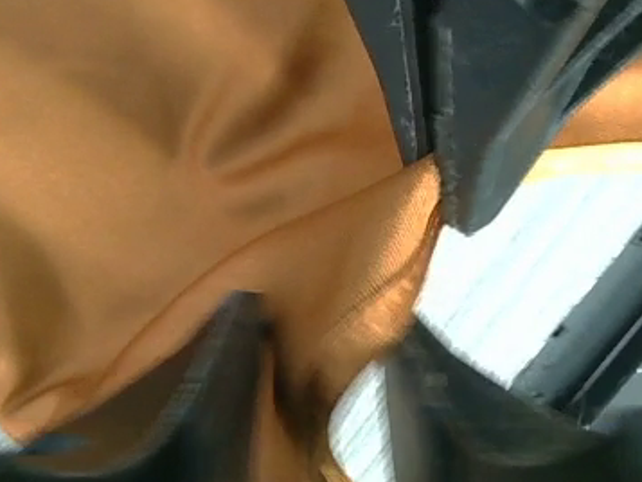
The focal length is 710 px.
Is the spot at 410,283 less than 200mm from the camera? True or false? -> true
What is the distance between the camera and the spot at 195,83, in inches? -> 7.5
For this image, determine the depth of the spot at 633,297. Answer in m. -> 0.265
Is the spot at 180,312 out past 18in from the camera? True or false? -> false
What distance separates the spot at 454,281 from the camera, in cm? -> 23.2
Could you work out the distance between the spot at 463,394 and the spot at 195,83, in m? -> 0.130
